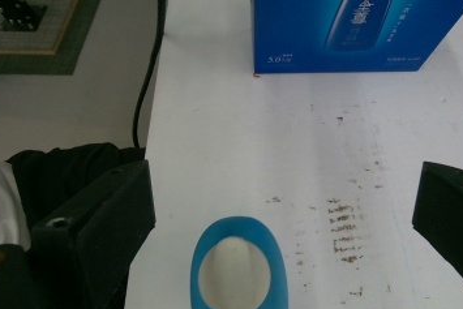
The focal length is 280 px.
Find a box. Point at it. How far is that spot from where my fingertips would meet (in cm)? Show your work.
Where the fingertips would meet: at (278, 172), depth ≈ 11.2 cm
Box: at (314, 35), depth ≈ 35.5 cm
Forward = object depth − fingertip depth = 35.5 − 11.2 = 24.3 cm
Right of the fingertips ≈ 6.5 cm
Down from the fingertips ≈ -15.7 cm
Distance = √(forward² + right² + down²) = √(24.3² + 6.5² + (-15.7)²) = 29.7 cm
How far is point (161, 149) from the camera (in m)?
0.36
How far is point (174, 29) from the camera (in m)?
0.46
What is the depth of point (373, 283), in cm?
29.7
